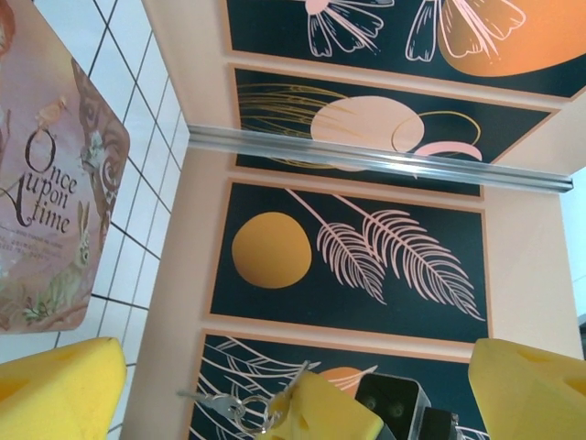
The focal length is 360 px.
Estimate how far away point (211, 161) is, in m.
0.878
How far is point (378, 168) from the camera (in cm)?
89.0
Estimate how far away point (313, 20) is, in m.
0.553
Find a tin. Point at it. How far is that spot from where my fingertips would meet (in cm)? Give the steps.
Where the fingertips would meet: pixel (296, 354), depth ≈ 9.4 cm
Tin: pixel (50, 202), depth ≈ 23.6 cm
Ahead = object depth - fingertip depth = 23.6 - 9.4 = 14.2 cm
Right of the fingertips ≈ -15.9 cm
Down from the fingertips ≈ -4.7 cm
Total distance = sqrt(ahead^2 + right^2 + down^2) = sqrt(14.2^2 + (-15.9)^2 + (-4.7)^2) = 21.8 cm
